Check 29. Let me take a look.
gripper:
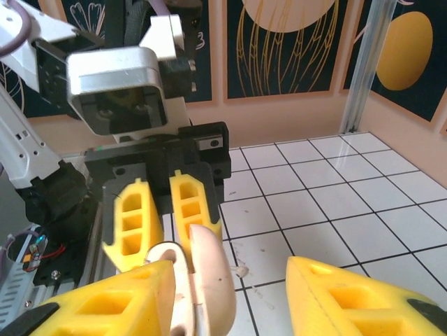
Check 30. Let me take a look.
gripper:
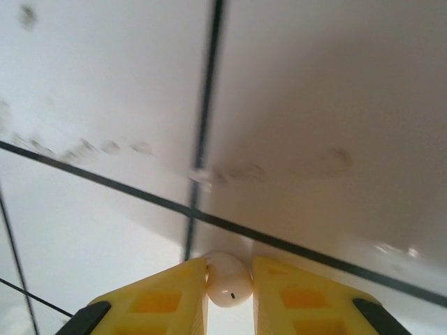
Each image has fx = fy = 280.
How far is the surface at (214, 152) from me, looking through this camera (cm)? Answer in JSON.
{"result_cm": 8.2}

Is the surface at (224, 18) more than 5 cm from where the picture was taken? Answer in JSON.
{"result": true}

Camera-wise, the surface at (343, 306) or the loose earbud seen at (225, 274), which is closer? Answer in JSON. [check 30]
{"result": "surface at (343, 306)"}

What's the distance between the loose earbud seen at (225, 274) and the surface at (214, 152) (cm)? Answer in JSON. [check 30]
{"result_cm": 4.1}

